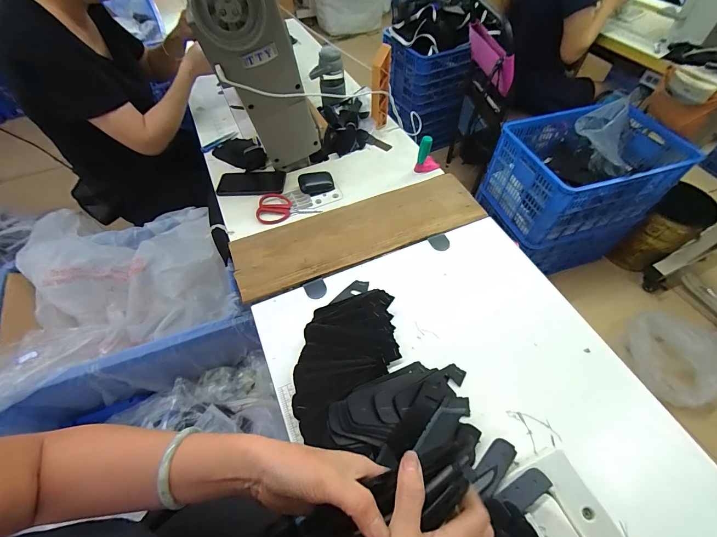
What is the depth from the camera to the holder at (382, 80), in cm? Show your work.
Edges: (382, 43), (377, 128)
Real span across the line of sight ≈ 22.8 cm
Span in pixels = sqrt((382 - 377)^2 + (128 - 43)^2) = 85 px
Focal length ≈ 320 px
Depth = focal length * real span / span in pixels = 320 * 22.8 / 85 = 85.8 cm
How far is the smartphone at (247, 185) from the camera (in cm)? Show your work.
Edges: (217, 185), (285, 182)
Real span across the line of sight ≈ 16.9 cm
Span in pixels = sqrt((285 - 217)^2 + (185 - 182)^2) = 68 px
Depth = focal length * real span / span in pixels = 320 * 16.9 / 68 = 79.5 cm
